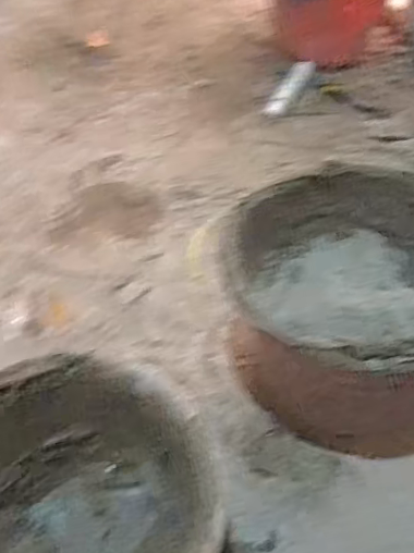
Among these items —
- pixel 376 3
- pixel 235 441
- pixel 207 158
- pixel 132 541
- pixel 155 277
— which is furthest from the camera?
pixel 376 3

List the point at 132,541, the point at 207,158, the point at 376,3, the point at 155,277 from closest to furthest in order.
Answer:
the point at 132,541, the point at 155,277, the point at 207,158, the point at 376,3

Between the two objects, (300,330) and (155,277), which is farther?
(155,277)

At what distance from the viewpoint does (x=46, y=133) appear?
1010 millimetres

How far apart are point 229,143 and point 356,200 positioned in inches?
12.91

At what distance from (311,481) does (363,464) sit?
2.46 inches

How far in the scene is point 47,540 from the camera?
63.3cm

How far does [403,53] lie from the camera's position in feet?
3.669

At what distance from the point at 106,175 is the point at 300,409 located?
18.64 inches

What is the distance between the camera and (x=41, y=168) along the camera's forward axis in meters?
0.956

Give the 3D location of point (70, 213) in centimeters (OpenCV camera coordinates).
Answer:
(-19.6, -9.0, 91.5)

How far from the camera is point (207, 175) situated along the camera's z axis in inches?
38.52

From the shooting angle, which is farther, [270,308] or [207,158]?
[207,158]

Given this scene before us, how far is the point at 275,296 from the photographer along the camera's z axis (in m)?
0.693

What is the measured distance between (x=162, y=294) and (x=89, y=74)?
512mm

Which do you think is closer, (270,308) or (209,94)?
(270,308)

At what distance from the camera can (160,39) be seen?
1184 mm

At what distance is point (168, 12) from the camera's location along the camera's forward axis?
4.035 ft

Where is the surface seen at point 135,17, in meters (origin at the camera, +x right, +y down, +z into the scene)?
(-0.139, -0.504, 1.233)

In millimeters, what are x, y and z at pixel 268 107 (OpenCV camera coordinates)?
(103, -283, 1051)

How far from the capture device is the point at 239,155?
1009mm

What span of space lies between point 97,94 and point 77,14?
0.842ft

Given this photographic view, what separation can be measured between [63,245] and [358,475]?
1.593ft
